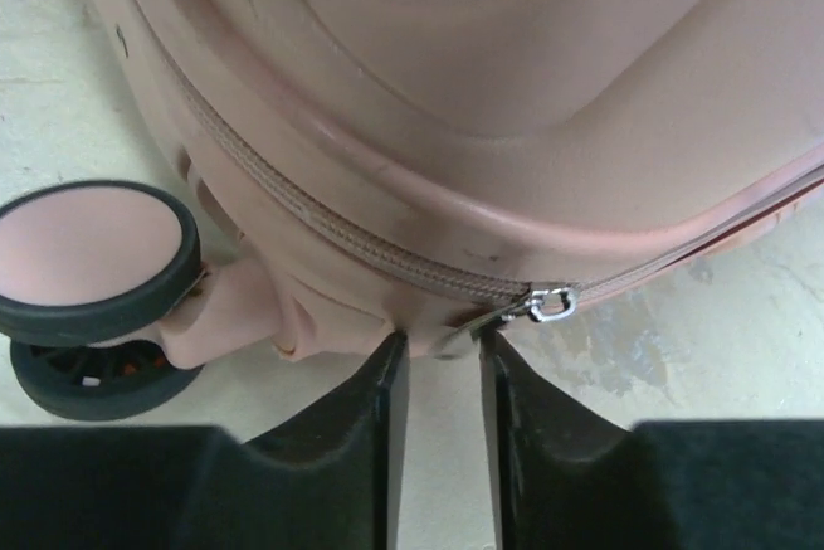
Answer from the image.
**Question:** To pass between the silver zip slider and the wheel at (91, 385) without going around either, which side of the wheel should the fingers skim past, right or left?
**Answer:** right

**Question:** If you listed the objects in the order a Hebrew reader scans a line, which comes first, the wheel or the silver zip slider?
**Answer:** the silver zip slider

